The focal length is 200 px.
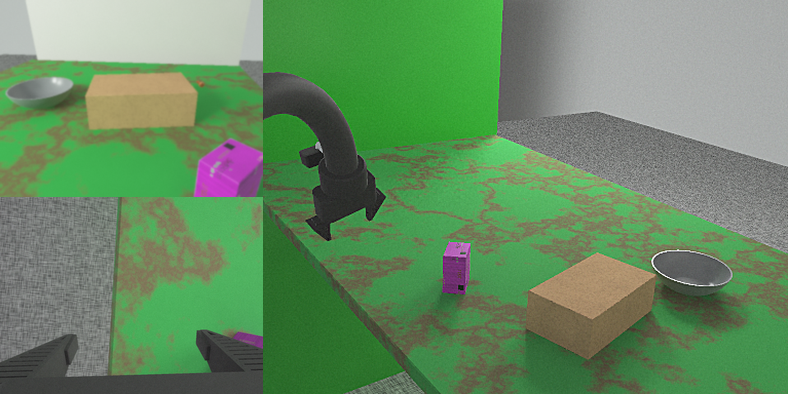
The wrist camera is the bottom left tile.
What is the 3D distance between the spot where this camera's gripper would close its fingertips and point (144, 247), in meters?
0.177

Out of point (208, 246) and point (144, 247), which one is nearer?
point (144, 247)

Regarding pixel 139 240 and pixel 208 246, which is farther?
pixel 208 246

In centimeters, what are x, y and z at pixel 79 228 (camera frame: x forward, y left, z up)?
(115.4, 29.9, 38.9)

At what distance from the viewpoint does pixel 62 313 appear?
3.664 feet

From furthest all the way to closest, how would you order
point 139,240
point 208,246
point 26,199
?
point 26,199 > point 208,246 > point 139,240

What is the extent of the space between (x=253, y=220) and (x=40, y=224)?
109.5 centimetres

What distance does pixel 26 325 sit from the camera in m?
1.076

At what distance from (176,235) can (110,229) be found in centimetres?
98.0

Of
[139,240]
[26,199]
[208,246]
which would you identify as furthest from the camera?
[26,199]

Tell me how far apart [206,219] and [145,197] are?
96 millimetres

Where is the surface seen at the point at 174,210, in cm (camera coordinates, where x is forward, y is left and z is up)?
(28.3, -6.1, 12.1)

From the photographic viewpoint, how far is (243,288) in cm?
30.3

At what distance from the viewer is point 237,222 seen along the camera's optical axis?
30.5 cm

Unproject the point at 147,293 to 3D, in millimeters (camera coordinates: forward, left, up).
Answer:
(270, -21, 3)

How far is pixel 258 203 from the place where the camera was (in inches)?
12.39

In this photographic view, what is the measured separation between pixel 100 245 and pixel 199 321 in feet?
3.251

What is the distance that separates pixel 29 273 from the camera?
1.087 m

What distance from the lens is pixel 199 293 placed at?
0.287 m

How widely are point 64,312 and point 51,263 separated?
0.946 feet

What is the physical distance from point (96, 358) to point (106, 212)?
0.866 meters

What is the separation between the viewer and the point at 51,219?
3.681 ft

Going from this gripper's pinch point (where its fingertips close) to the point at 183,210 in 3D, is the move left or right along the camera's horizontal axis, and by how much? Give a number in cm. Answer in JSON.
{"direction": "right", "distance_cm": 7.1}

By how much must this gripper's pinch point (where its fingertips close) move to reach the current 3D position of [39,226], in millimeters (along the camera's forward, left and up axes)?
(987, 514, 414)

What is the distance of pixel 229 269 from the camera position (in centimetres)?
29.9

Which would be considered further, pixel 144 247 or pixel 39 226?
pixel 39 226
